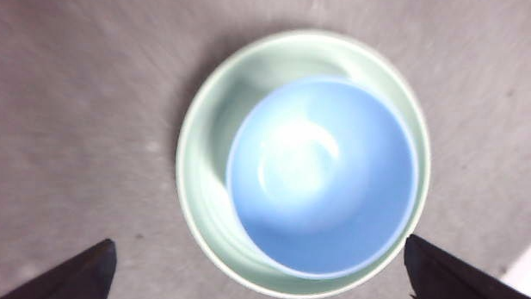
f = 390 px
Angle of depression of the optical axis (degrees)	78
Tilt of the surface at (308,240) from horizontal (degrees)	66
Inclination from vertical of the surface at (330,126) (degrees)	38
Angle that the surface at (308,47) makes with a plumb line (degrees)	51
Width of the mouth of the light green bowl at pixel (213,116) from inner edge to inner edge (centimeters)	19.3
